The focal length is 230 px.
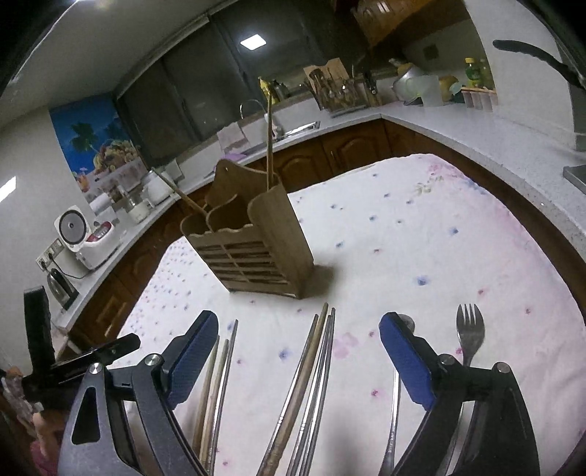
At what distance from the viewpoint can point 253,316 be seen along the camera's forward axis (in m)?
0.290

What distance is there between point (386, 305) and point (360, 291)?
0.039 meters

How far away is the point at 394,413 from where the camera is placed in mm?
135

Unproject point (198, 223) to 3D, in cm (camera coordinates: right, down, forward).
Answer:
(-14.7, -4.1, 30.8)

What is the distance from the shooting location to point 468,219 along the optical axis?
0.825 feet

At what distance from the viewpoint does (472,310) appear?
0.166 m

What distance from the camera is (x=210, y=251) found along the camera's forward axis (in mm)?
296

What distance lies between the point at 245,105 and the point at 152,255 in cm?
139.9

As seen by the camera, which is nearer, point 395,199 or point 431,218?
point 431,218

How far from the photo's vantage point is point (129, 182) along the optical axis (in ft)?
5.456

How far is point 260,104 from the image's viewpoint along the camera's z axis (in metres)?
1.406

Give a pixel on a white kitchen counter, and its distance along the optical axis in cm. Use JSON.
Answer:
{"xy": [458, 136], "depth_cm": 37.7}

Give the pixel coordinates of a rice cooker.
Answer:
(79, 234)

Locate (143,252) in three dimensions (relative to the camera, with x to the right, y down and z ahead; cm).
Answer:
(-89.2, 1.0, 108.5)

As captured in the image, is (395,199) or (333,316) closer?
(333,316)

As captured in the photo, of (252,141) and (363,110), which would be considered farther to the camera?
(252,141)

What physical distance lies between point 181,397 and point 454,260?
28.1cm

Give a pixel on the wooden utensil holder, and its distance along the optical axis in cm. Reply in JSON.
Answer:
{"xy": [256, 242], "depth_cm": 24.3}

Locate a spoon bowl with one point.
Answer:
(406, 320)

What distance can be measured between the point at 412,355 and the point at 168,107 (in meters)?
2.468

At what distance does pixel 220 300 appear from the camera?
0.343m
